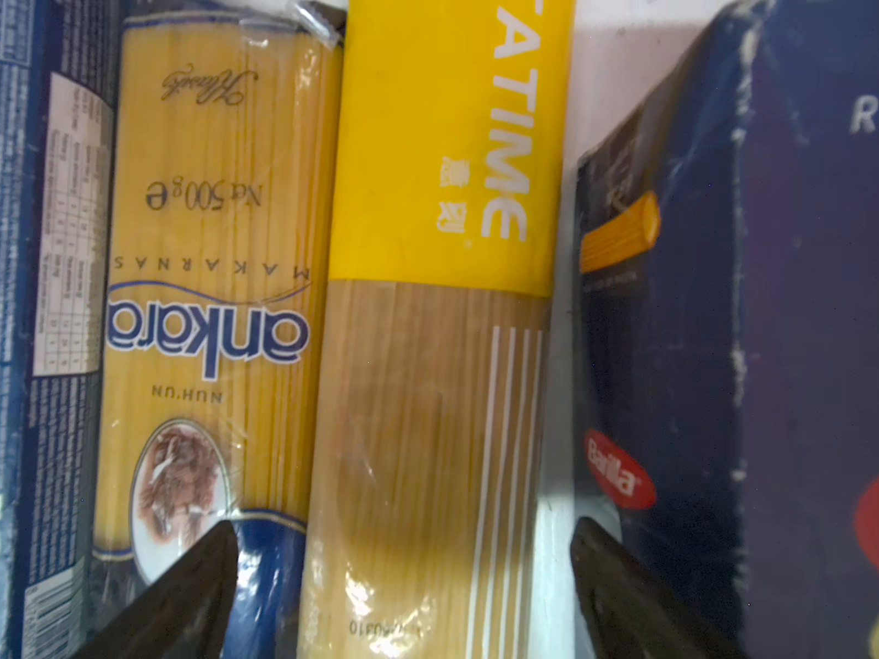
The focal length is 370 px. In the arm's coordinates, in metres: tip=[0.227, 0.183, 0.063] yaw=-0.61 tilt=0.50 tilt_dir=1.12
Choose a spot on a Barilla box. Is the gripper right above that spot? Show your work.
Barilla box: at (806, 286)
Where the gripper would land: (401, 496)
Error right in the picture ≈ 0.084 m
Error up in the picture ≈ 0.058 m
Picture right, in the arm's axes = (cos(yaw), sin(yaw)) = (cos(-0.61), sin(-0.61)) = (0.820, -0.573)
Picture up, in the arm's axes = (-sin(yaw), cos(yaw)) = (0.573, 0.820)
Move = error right × picture right + error up × picture up = 0.084 × (0.820, -0.573) + 0.058 × (0.573, 0.820) = (0.102, -0.001) m
Target = tip + move = (0.227, 0.183) + (0.102, -0.001) = (0.329, 0.182) m
Length of the move = √(0.102² + (-0.001)²) = 0.102 m
Lined up (within 0.02 m)? 0.102 ≥ 0.02, so no
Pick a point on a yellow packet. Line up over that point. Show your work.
Yellow packet: at (435, 400)
Where the gripper would land: (401, 496)
Error right in the picture ≈ 0.011 m
Error up in the picture ≈ 0.030 m
Picture right, in the arm's axes = (cos(yaw), sin(yaw)) = (cos(-0.61), sin(-0.61)) = (0.820, -0.573)
Picture up, in the arm's axes = (-sin(yaw), cos(yaw)) = (0.573, 0.820)
Move = error right × picture right + error up × picture up = 0.011 × (0.820, -0.573) + 0.030 × (0.573, 0.820) = (0.026, 0.018) m
Target = tip + move = (0.227, 0.183) + (0.026, 0.018) = (0.253, 0.201) m
Length of the move = √(0.026² + 0.018²) = 0.032 m
Lined up to begin with (within 0.02 m)? 0.032 ≥ 0.02, so no
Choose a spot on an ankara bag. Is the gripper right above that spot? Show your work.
Ankara bag: at (211, 228)
Where the gripper would land: (401, 496)
Error right in the picture ≈ -0.066 m
Error up in the picture ≈ 0.084 m
Picture right, in the arm's axes = (cos(yaw), sin(yaw)) = (cos(-0.61), sin(-0.61)) = (0.820, -0.573)
Picture up, in the arm's axes = (-sin(yaw), cos(yaw)) = (0.573, 0.820)
Move = error right × picture right + error up × picture up = -0.066 × (0.820, -0.573) + 0.084 × (0.573, 0.820) = (-0.006, 0.107) m
Target = tip + move = (0.227, 0.183) + (-0.006, 0.107) = (0.221, 0.290) m
Length of the move = √((-0.006)² + 0.107²) = 0.107 m
Lined up (within 0.02 m)? 0.107 ≥ 0.02, so no
